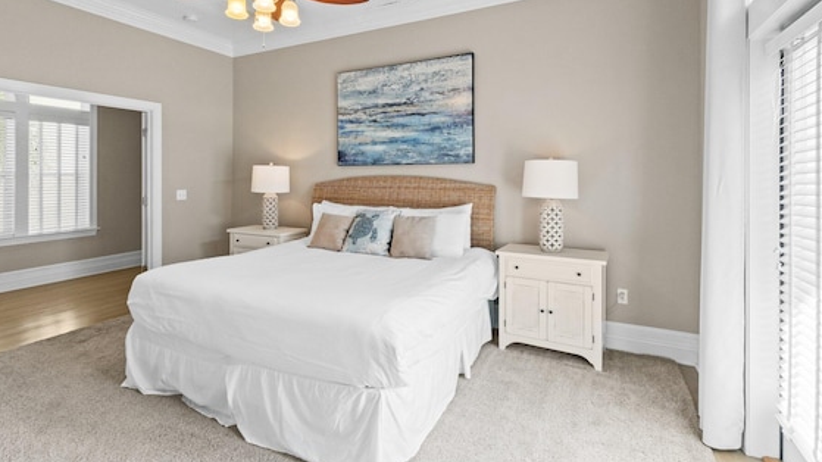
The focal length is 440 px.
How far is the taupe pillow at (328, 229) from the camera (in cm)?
347.9
